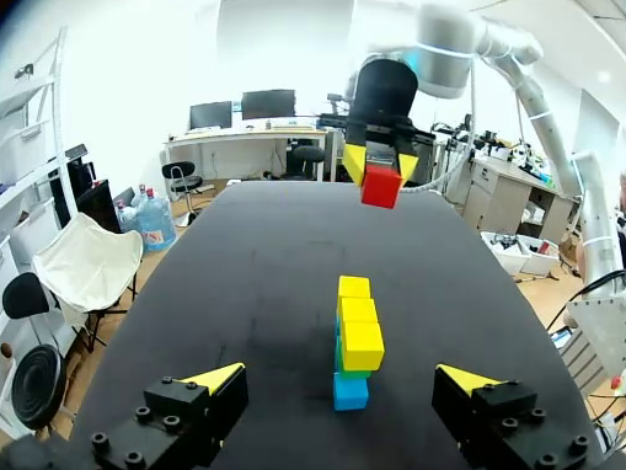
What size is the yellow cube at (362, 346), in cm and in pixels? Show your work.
Actual size ≈ 4.1 cm
Endpoints: (362, 322), (362, 370)
Size in pixels = 370 - 322 = 48 px
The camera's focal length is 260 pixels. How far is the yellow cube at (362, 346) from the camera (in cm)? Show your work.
Distance = focal length × actual size / size in pixels = 260 × 4.1 / 48 = 22.2 cm
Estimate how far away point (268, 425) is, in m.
0.219
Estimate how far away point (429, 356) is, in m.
0.300
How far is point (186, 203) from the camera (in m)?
2.452
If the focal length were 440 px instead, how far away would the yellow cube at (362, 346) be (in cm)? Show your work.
Distance = focal length × actual size / size in pixels = 440 × 4.1 / 48 = 37.6 cm
